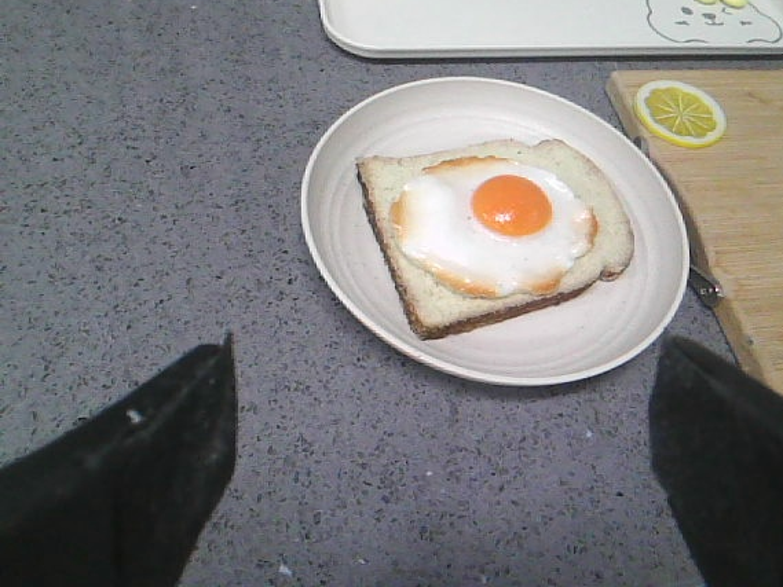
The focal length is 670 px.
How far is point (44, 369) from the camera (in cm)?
28.2
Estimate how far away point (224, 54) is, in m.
0.422
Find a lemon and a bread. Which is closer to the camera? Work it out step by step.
Lemon: pixel (674, 109), depth ≈ 43.0 cm
Bread: pixel (438, 311), depth ≈ 30.8 cm
Depths: 30.8 < 43.0
Closer: bread
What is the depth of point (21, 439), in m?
0.263
